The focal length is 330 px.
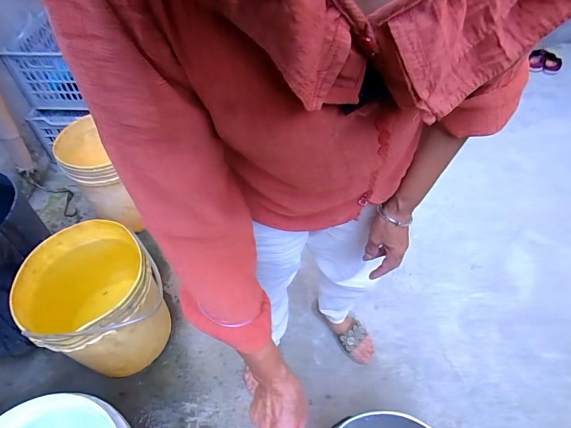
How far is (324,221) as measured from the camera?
48.3 centimetres

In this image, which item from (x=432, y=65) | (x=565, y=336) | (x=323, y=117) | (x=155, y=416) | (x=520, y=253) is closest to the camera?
(x=432, y=65)

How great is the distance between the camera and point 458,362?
3.389ft

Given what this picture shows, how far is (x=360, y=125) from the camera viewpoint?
0.311m

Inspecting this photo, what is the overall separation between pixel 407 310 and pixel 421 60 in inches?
42.71

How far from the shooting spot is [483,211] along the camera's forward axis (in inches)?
60.22

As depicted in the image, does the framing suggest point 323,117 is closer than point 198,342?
Yes

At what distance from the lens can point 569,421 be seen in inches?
37.51

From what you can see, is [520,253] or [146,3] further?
[520,253]

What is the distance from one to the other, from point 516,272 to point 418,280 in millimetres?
321

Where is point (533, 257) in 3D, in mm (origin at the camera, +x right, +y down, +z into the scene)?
(899, 160, 1309)

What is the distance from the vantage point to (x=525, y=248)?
4.440ft

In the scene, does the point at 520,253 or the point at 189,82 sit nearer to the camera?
the point at 189,82

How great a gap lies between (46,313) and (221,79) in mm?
849

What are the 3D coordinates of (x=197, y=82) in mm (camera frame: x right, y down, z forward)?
(-59, -88, 219)

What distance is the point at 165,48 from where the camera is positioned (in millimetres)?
198

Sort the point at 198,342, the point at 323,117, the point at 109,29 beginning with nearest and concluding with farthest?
the point at 109,29, the point at 323,117, the point at 198,342

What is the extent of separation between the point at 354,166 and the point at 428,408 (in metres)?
0.896

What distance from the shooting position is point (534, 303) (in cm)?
120.6

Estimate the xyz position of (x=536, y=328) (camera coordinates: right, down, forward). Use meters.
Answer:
(0.798, 0.368, 1.147)

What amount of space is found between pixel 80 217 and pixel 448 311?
1.408 meters

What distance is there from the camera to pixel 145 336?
2.878 feet

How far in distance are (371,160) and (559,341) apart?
1156 mm
